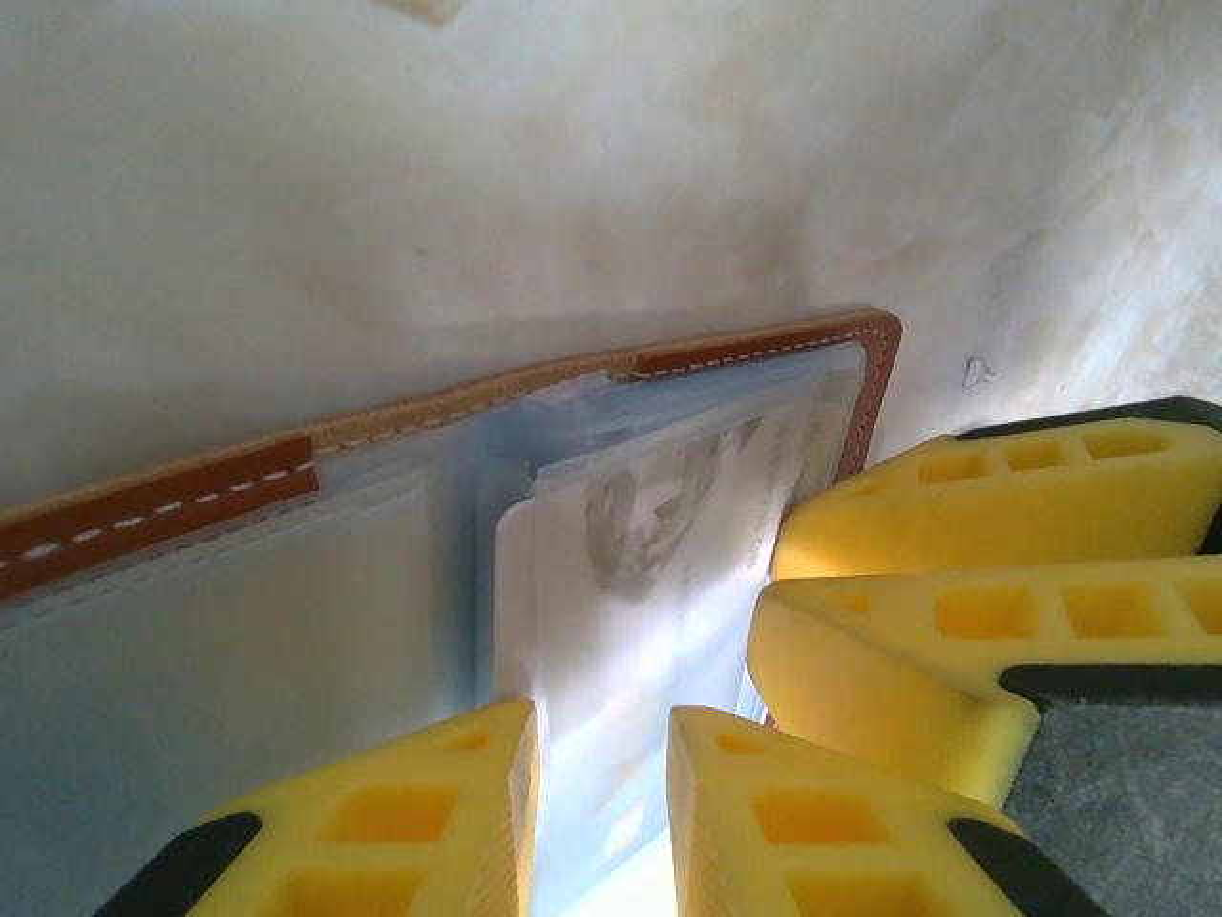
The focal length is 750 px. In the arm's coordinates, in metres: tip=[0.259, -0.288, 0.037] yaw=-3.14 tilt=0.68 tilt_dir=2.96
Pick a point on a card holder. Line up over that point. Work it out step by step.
Card holder: pixel (231, 619)
Going straight down, the gripper lands at: (560, 691)
Gap right in the picture ≈ -0.033 m
Gap up in the picture ≈ 0.024 m
Picture right, in the arm's axes = (cos(yaw), sin(yaw)) = (cos(-3.14), sin(-3.14)) = (-1.000, -0.002)
Picture up, in the arm's axes = (-sin(yaw), cos(yaw)) = (0.002, -1.000)
Move = gap right × picture right + gap up × picture up = -0.033 × (-1.000, -0.002) + 0.024 × (0.002, -1.000) = (0.033, -0.024) m
Target = tip + move = (0.259, -0.288) + (0.033, -0.024) = (0.292, -0.312) m
Distance to move = √(0.033² + (-0.024)²) = 0.041 m
Lined up to begin with (within 0.02 m)? 0.041 ≥ 0.02, so no
